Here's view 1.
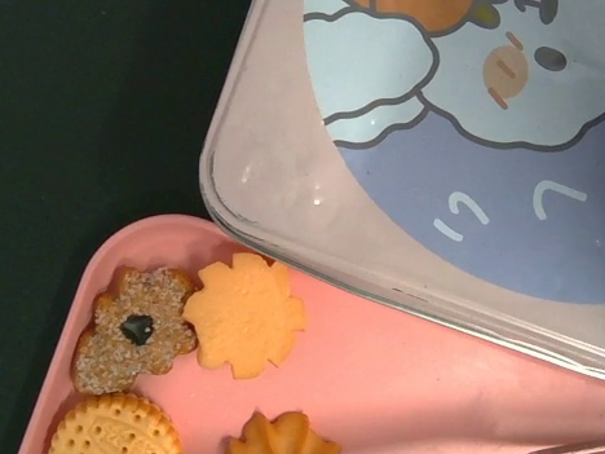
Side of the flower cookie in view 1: left.
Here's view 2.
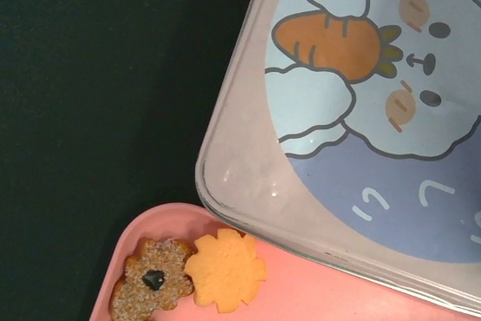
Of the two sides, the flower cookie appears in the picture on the left.
